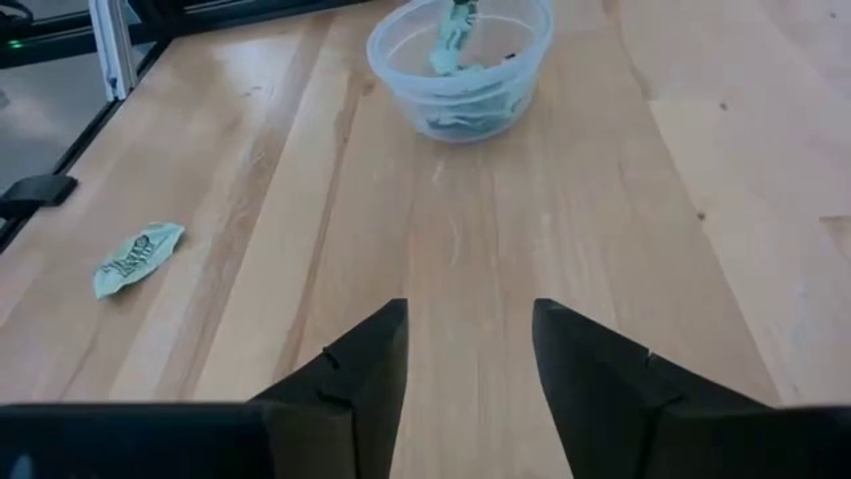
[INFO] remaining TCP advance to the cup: 132 millimeters
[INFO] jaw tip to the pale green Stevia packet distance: 206 millimeters
